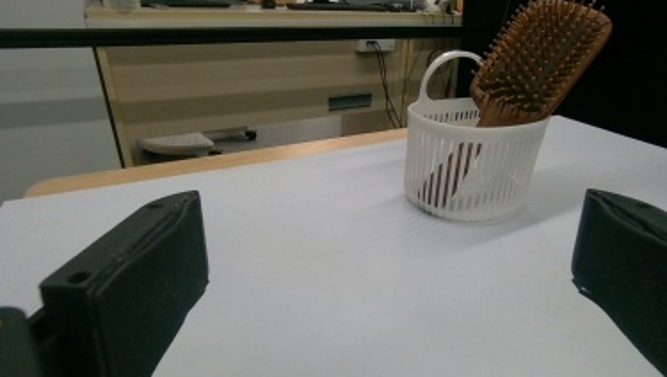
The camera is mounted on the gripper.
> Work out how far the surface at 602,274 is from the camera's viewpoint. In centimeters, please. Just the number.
8.0
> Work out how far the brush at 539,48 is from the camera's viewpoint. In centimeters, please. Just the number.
33.3
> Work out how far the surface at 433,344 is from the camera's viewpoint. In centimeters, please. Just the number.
23.1
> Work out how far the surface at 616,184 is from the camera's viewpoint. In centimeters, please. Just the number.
43.7
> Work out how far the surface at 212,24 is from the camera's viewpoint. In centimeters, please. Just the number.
127.2
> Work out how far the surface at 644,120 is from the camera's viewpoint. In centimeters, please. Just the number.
91.1
